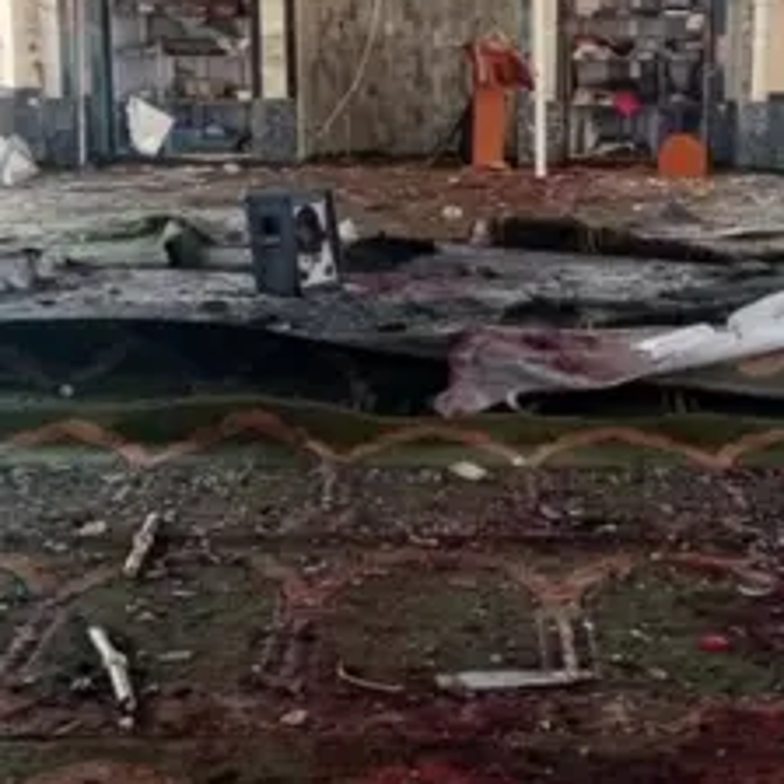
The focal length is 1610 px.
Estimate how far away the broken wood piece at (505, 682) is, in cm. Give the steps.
Opposite edges: (436, 683), (594, 676)
Actual span ≈ 32.4 cm
Span in pixels = sqrt((594 - 436)^2 + (683 - 676)^2) = 158 px
Distance = focal length * actual span / span in pixels = 1610 * 32.4 / 158 = 330.2 cm
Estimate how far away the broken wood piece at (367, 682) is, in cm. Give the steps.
Opposite edges: (334, 669), (402, 694)
Actual span ≈ 14.6 cm
Span in pixels = sqrt((402 - 334)^2 + (694 - 669)^2) = 72 px
Distance = focal length * actual span / span in pixels = 1610 * 14.6 / 72 = 326.5 cm
